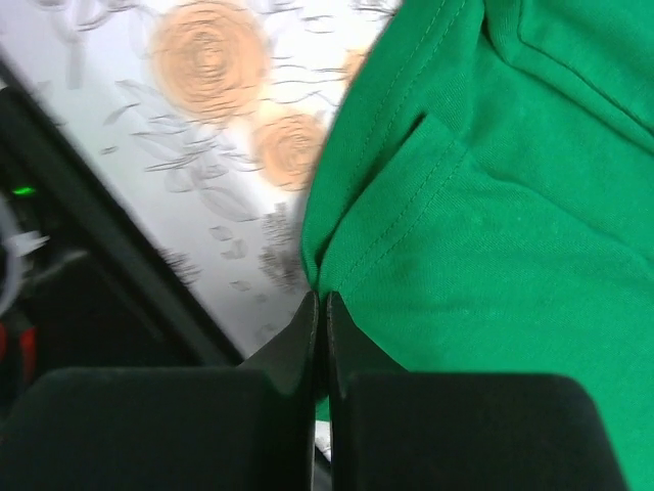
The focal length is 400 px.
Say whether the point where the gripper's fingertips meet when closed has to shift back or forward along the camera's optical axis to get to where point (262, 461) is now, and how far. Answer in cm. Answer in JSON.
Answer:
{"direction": "back", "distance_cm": 10.9}

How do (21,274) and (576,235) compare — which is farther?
(576,235)

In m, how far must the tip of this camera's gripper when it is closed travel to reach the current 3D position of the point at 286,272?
0.019

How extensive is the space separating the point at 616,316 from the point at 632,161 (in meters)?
0.066

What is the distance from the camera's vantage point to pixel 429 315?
0.156 m

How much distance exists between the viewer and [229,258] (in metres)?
0.152

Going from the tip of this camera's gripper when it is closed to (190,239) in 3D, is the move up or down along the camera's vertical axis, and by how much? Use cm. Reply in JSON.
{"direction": "up", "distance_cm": 2.3}

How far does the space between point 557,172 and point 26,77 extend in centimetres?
19.3

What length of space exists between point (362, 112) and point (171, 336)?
0.110 m

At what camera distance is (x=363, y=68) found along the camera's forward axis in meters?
0.141

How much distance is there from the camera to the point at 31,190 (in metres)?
0.136

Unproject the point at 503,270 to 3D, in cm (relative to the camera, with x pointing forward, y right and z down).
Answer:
(15.8, 7.0, 0.8)

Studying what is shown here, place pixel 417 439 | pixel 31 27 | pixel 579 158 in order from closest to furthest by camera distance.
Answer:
1. pixel 417 439
2. pixel 31 27
3. pixel 579 158

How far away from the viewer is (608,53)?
0.476ft

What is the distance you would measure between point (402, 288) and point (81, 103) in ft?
0.430

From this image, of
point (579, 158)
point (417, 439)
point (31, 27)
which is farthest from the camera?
point (579, 158)

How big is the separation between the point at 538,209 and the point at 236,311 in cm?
12.4

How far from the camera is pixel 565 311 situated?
0.167m

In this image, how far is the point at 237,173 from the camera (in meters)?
0.145

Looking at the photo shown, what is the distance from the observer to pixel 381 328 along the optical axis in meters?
0.156

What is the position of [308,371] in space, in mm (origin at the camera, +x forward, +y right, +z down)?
(77, -4, 23)

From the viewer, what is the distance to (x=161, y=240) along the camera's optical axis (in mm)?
148

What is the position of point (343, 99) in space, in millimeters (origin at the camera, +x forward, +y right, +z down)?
(144, 6, -54)

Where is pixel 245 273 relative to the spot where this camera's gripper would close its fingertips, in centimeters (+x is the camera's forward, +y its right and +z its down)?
(0.4, -3.0, -1.0)

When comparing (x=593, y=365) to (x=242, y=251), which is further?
(x=593, y=365)

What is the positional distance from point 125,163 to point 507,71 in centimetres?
14.3

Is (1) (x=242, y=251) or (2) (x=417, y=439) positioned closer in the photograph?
(2) (x=417, y=439)
